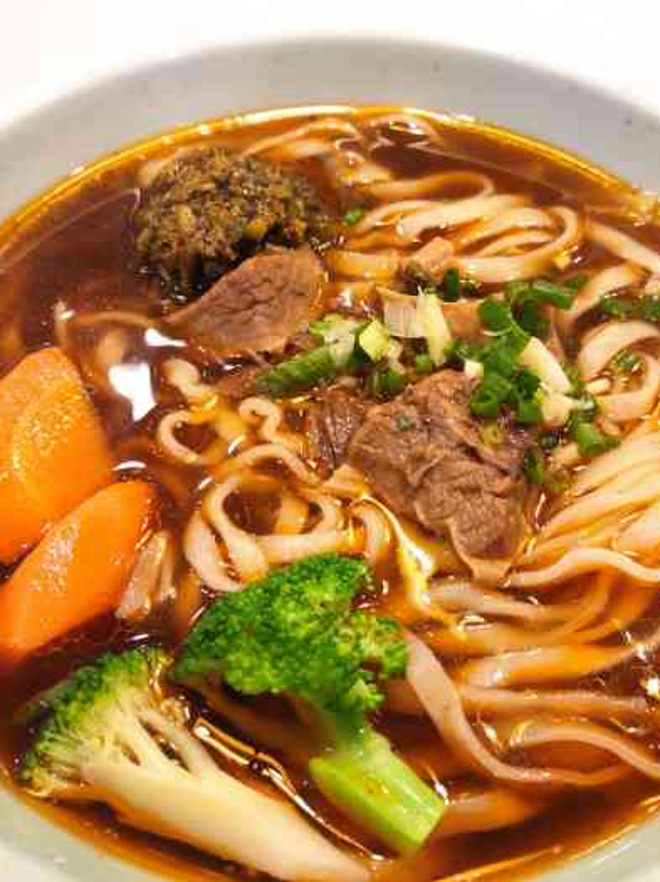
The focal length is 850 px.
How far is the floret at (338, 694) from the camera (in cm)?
15.0
